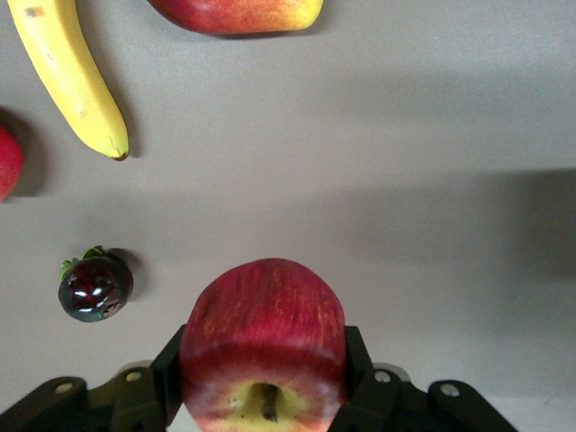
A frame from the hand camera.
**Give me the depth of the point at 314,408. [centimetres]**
12.5 centimetres or so.

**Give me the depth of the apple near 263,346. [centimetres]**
11.8 centimetres or so.

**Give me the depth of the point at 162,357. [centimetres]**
12.6 centimetres or so.

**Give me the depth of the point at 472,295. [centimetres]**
34.4 centimetres or so.

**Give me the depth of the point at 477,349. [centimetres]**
37.0 centimetres or so.

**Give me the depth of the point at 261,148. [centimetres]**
29.5 centimetres or so.

